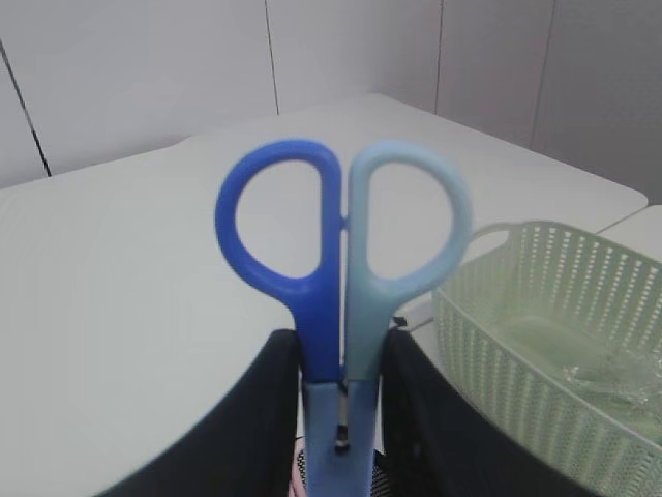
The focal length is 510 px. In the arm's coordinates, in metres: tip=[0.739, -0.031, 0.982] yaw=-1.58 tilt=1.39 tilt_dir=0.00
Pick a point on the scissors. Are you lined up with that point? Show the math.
Scissors: pixel (338, 390)
Spot straight below the gripper: (341, 366)
Error right in the picture ~ -0.001 m
Error up in the picture ~ -0.006 m
Picture right, in the arm's axes = (cos(yaw), sin(yaw)) = (cos(-1.58), sin(-1.58)) = (-0.009, -1.000)
Picture up, in the arm's axes = (-sin(yaw), cos(yaw)) = (1.000, -0.009)
Move = error right * picture right + error up * picture up = -0.001 * (-0.009, -1.000) + (-0.006) * (1.000, -0.009) = (-0.006, 0.001) m
New position = tip + move = (0.739, -0.031) + (-0.006, 0.001) = (0.733, -0.030) m
Length of the move = sqrt((-0.006)**2 + 0.001**2) = 0.006 m
Lined up (within 0.02 m)? 0.006 < 0.02, so yes
